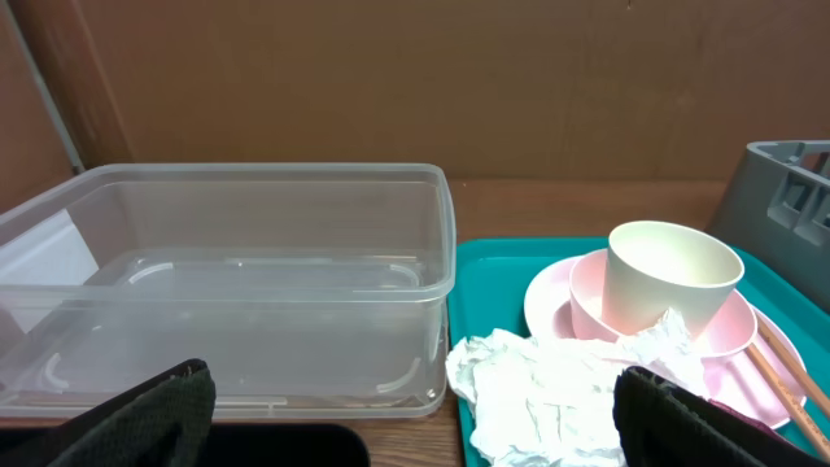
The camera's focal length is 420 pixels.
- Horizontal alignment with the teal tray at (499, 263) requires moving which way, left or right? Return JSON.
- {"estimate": "right"}
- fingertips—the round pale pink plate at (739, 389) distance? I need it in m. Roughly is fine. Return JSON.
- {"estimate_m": 0.30}
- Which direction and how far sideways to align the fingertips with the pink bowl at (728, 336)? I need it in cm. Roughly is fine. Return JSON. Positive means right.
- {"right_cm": 21}
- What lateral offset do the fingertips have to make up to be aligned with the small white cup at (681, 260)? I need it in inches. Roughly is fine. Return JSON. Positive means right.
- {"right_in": 7}
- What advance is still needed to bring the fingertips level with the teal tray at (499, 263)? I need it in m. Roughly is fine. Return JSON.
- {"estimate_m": 0.29}
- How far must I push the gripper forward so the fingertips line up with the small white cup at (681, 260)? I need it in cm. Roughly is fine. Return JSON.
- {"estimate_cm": 18}
